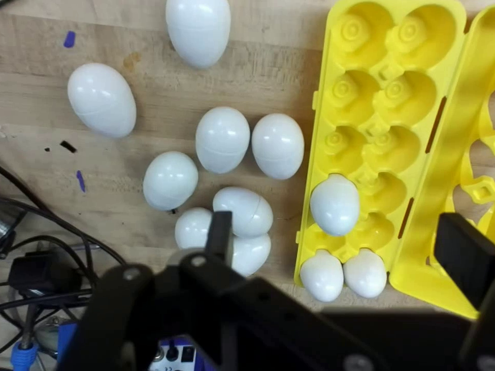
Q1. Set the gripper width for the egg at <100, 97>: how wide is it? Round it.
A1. 4 cm

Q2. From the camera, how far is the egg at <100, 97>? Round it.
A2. 28 cm

